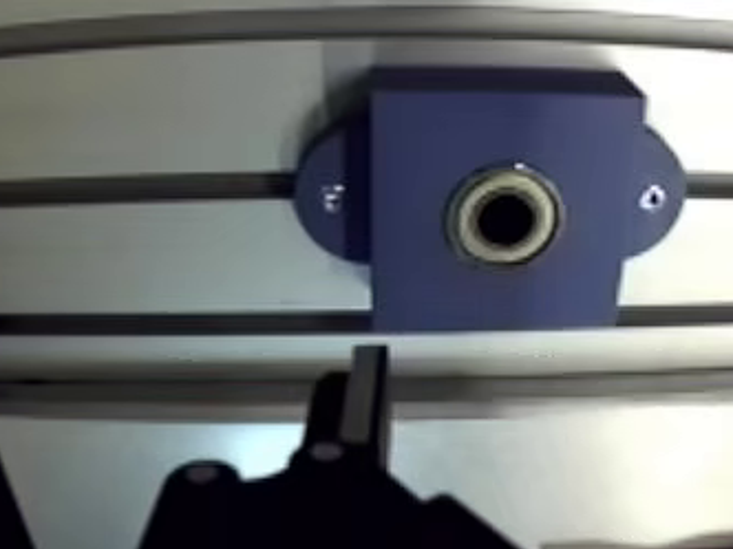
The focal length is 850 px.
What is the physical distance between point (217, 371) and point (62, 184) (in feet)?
0.276

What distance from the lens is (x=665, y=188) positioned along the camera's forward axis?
24.7cm

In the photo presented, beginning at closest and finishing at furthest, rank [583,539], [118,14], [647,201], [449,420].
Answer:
[118,14]
[647,201]
[449,420]
[583,539]

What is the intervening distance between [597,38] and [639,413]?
134 millimetres

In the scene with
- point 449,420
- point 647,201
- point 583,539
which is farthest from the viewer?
point 583,539

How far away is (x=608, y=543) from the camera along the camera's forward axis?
323 millimetres

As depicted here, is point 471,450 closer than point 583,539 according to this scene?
Yes

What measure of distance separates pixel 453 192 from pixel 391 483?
0.125 metres

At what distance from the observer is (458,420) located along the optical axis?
287 millimetres

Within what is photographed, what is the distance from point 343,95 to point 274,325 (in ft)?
0.280

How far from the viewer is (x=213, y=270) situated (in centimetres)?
27.1

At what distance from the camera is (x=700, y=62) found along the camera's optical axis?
23.6 centimetres

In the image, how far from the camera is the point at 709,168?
25.3 centimetres

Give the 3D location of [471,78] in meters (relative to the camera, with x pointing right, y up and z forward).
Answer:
(0.028, 0.054, 0.227)

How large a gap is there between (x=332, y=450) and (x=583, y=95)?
132mm

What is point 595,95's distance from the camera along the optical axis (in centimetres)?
21.7

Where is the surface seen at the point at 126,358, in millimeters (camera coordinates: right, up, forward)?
(-85, -29, 290)

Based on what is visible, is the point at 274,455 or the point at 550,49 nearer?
the point at 550,49

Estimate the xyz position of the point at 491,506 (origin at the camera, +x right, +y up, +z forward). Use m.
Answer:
(0.046, -0.087, 0.309)

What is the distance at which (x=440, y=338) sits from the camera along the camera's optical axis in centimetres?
28.5

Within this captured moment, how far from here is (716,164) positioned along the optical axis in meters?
0.252

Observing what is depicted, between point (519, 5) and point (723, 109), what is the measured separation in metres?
0.073

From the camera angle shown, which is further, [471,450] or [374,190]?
[471,450]
